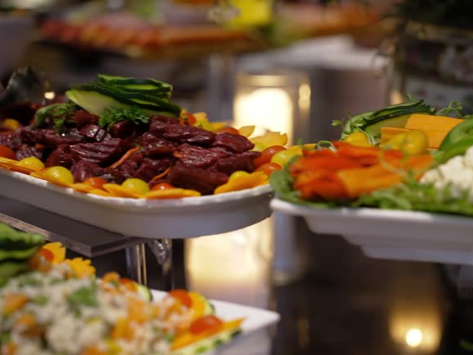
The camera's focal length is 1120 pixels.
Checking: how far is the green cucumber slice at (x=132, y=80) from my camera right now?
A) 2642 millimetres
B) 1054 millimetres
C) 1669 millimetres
B) 1054 millimetres
